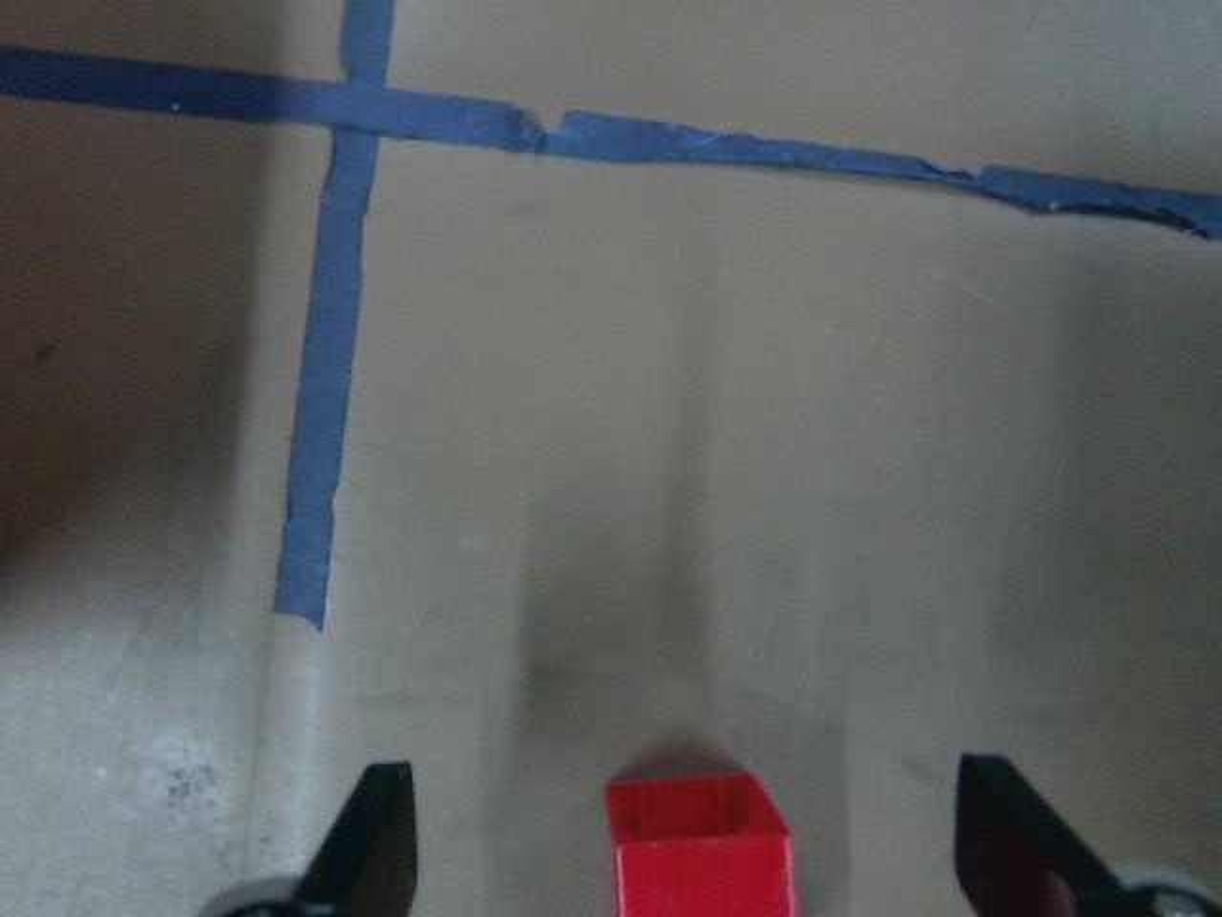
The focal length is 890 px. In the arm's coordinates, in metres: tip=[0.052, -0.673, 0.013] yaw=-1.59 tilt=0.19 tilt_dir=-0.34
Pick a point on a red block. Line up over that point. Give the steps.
Red block: pixel (701, 841)
Going straight down, the gripper lands at: (666, 747)
Gap right in the picture ≈ 0.002 m
Gap up in the picture ≈ -0.009 m
Picture right, in the arm's axes = (cos(yaw), sin(yaw)) = (cos(-1.59), sin(-1.59)) = (-0.019, -1.000)
Picture up, in the arm's axes = (-sin(yaw), cos(yaw)) = (1.000, -0.019)
Move = gap right × picture right + gap up × picture up = 0.002 × (-0.019, -1.000) + (-0.009) × (1.000, -0.019) = (-0.009, -0.002) m
Target = tip + move = (0.052, -0.673) + (-0.009, -0.002) = (0.043, -0.675) m
Distance to move = √((-0.009)² + (-0.002)²) = 0.009 m
Already lined up (within 0.02 m)? 0.009 < 0.02, so yes
